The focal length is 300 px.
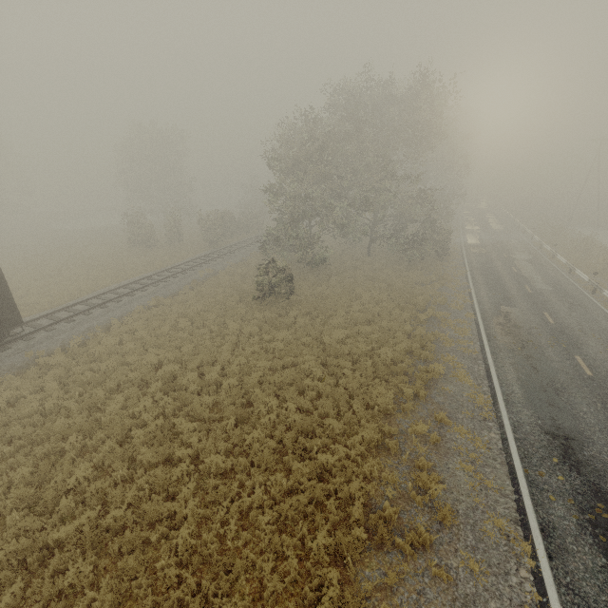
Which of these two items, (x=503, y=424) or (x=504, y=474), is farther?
(x=503, y=424)

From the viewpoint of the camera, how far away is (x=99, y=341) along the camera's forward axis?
16016 millimetres

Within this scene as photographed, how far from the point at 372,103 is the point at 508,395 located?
69.5ft

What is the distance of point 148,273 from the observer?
25.8 m

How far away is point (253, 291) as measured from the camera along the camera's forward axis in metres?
21.9

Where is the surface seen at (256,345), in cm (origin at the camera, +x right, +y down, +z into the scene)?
(-238, 205, 1507)

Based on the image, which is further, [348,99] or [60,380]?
[348,99]

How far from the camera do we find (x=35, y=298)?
21031 millimetres

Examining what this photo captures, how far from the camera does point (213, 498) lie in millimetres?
8008

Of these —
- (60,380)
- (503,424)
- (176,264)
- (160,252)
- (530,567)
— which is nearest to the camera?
(530,567)

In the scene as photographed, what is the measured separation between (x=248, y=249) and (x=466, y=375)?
25438 millimetres

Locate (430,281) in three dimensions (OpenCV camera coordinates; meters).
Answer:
(10.16, -1.79, 24.34)

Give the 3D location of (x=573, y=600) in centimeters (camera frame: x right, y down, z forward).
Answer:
(541, 597, 611)

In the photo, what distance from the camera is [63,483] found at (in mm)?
8609

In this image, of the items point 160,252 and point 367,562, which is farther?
point 160,252

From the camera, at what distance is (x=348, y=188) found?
26016 mm

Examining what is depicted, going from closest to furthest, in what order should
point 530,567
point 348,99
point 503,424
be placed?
point 530,567, point 503,424, point 348,99

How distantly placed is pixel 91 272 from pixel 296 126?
20.8 meters

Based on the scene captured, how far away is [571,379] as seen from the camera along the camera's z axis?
1238 centimetres

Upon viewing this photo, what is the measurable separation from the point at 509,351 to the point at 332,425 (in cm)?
998

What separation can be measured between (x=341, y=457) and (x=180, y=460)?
199 inches

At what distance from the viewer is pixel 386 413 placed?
1128 cm
